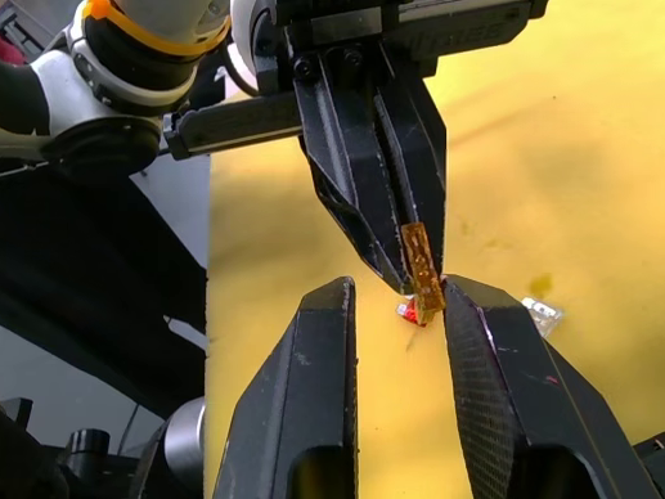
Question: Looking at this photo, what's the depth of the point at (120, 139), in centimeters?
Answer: 30.7 cm or so.

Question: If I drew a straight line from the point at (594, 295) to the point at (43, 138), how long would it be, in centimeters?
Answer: Straight line: 29.9 cm.

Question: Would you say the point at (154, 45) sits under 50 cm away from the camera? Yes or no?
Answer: Yes

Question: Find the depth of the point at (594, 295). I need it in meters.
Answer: Estimated at 0.224 m.

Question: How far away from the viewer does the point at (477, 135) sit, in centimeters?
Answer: I'd estimate 30.8 cm.

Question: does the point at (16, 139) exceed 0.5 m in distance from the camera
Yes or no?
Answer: No

